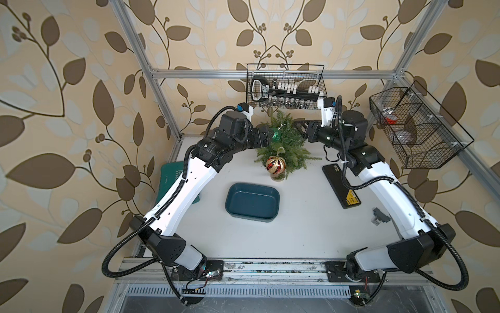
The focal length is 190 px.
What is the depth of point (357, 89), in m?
1.018
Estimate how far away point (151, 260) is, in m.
0.470
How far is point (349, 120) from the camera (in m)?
0.510
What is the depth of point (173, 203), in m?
0.422
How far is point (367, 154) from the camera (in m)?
0.515
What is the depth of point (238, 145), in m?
0.542
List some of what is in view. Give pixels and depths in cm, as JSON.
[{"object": "teal plastic tray", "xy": [262, 204], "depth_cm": 94.0}, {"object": "red item in basket", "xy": [388, 120], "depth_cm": 82.8}, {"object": "socket set black holder", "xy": [288, 91], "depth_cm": 84.1}]
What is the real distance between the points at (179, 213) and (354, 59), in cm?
97.2
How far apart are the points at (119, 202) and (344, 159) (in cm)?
83.3
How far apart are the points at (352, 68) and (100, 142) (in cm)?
111.0
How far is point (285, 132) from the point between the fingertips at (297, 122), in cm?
8.1
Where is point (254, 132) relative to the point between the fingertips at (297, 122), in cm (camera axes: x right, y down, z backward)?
-15.5, 4.8, 9.6
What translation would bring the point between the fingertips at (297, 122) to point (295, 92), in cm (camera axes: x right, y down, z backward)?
2.1, -15.3, -14.6
